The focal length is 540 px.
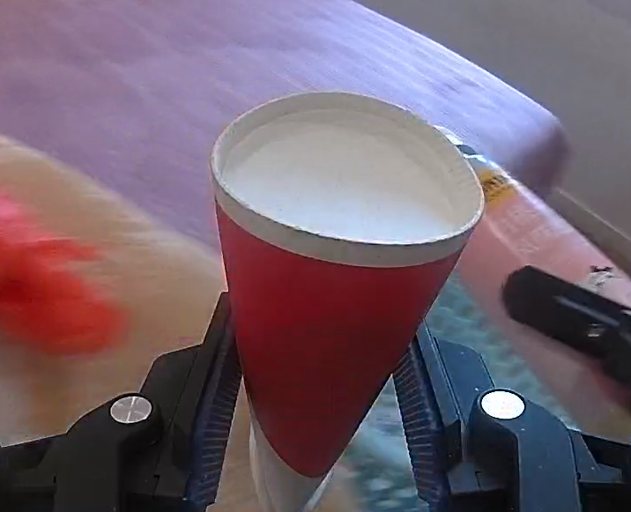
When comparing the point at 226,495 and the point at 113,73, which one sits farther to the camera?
the point at 113,73

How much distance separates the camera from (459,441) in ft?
0.258

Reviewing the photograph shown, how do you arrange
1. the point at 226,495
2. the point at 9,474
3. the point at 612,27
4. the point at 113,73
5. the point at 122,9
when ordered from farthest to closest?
1. the point at 612,27
2. the point at 122,9
3. the point at 113,73
4. the point at 226,495
5. the point at 9,474

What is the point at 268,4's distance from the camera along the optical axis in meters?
1.207

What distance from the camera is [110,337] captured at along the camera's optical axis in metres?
0.223

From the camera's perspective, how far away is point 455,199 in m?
0.095

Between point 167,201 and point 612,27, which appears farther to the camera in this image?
point 612,27

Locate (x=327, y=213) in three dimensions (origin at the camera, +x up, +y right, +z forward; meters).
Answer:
(0.007, 0.002, 0.088)

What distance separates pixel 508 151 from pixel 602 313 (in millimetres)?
923

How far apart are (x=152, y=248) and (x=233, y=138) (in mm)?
210

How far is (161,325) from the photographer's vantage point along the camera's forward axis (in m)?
0.259

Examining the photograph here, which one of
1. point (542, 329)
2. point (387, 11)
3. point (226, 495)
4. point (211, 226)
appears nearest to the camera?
point (542, 329)

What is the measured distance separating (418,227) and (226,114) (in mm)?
752

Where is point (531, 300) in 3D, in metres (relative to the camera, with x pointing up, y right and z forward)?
(-0.015, 0.066, 0.157)

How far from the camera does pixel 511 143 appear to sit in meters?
1.008

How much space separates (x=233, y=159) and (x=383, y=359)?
0.045 meters

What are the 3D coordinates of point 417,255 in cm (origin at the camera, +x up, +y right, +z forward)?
(0.0, 1.6, 8.4)

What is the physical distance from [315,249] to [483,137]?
0.962 meters

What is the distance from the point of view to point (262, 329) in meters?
0.095

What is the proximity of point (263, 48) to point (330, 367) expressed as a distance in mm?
1011

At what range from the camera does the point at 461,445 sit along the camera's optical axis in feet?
0.257

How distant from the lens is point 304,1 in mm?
1302

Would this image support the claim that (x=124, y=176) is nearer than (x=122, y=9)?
Yes
